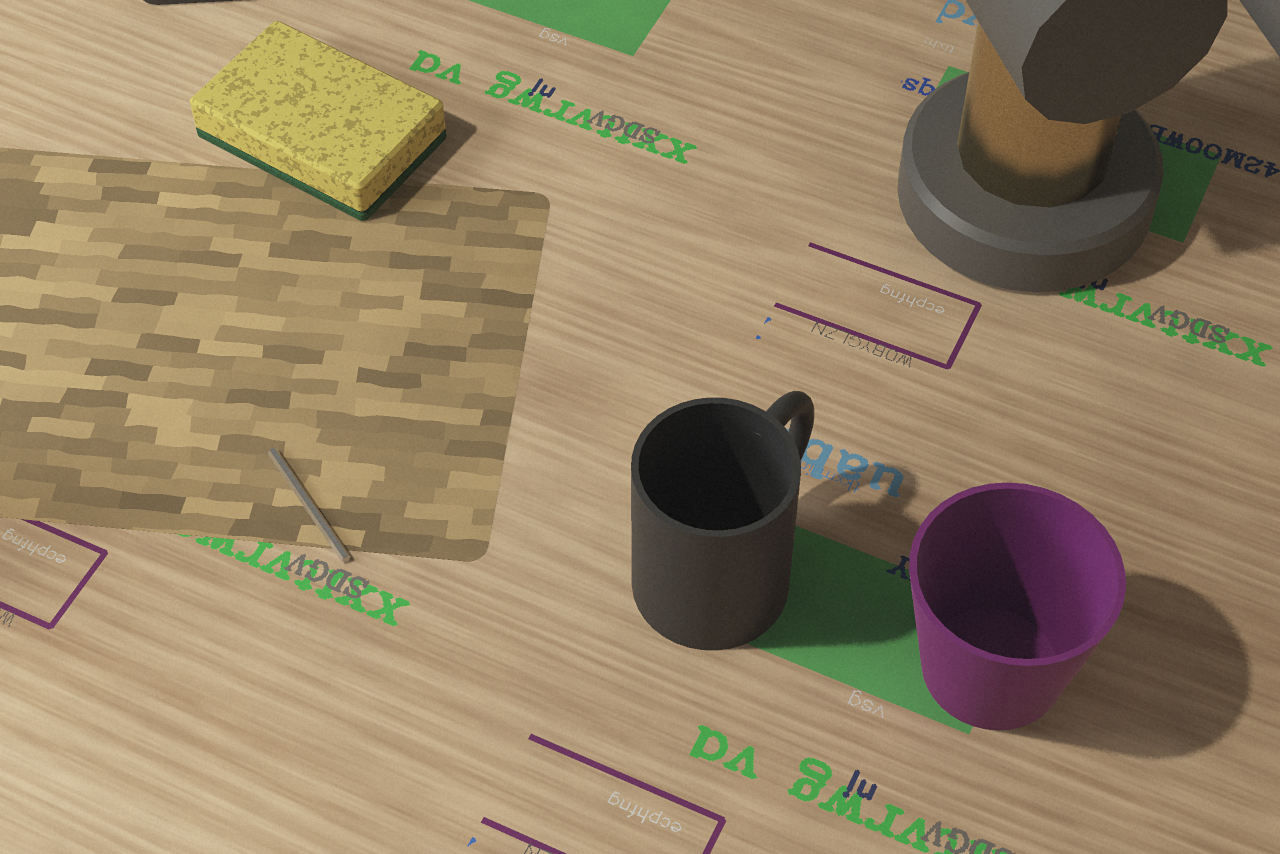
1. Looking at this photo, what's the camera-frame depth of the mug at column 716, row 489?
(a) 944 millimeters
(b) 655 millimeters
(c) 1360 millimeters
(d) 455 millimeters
(a)
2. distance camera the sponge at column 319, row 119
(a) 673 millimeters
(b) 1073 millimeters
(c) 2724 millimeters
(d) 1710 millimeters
(b)
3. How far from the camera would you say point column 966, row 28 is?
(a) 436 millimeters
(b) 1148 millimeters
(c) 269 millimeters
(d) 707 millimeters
(b)
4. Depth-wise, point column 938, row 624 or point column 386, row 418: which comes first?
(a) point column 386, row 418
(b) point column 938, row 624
(b)
